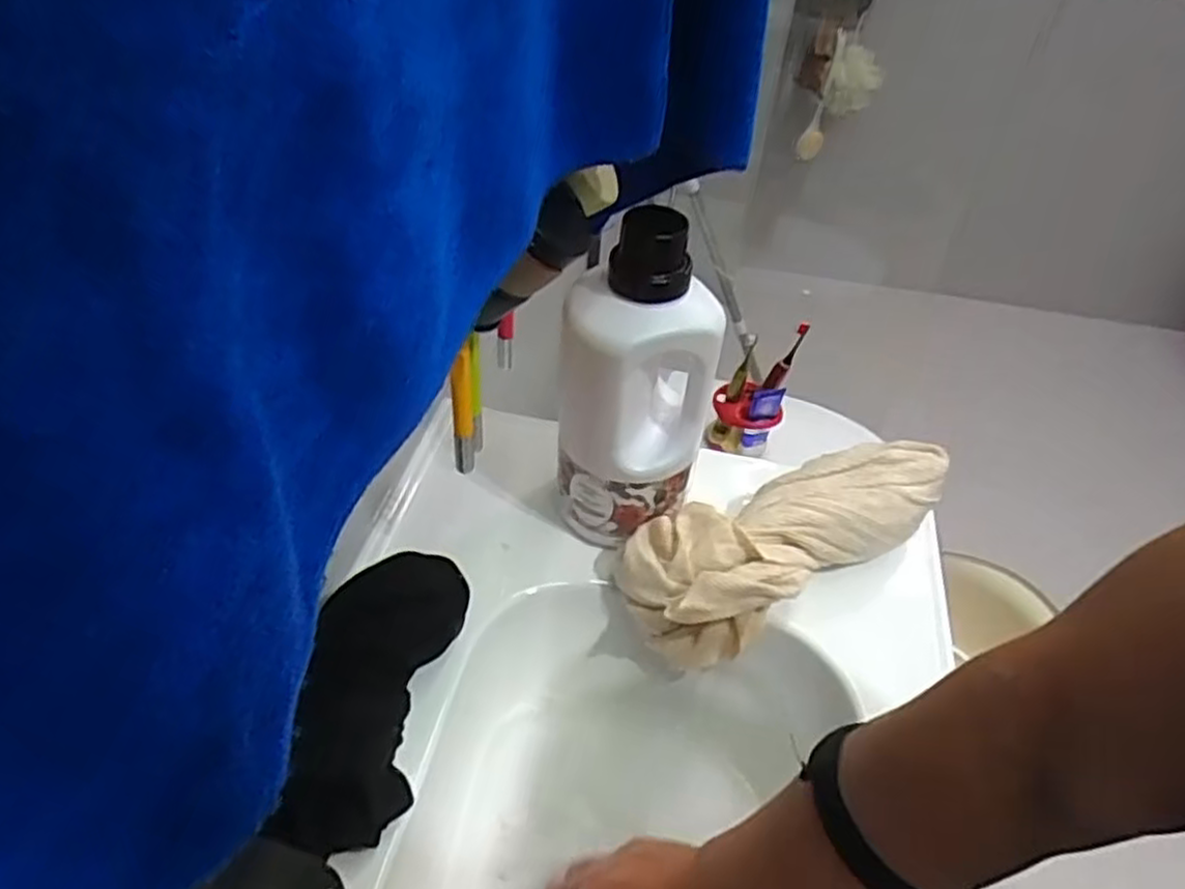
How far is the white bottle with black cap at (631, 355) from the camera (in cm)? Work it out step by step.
Endpoints: (633, 207), (623, 542)
Physical size ≈ 27.0 cm
Size in pixels = sqrt((633 - 623)^2 + (542 - 207)^2) = 335 px
Focal length ≈ 770 px
Depth = focal length * physical size / size in pixels = 770 * 27.0 / 335 = 62.1 cm
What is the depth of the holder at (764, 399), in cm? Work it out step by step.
Endpoints: (801, 323), (760, 456)
Physical size ≈ 22.8 cm
Size in pixels = sqrt((801 - 760)^2 + (456 - 323)^2) = 139 px
Depth = focal length * physical size / size in pixels = 770 * 22.8 / 139 = 126.3 cm
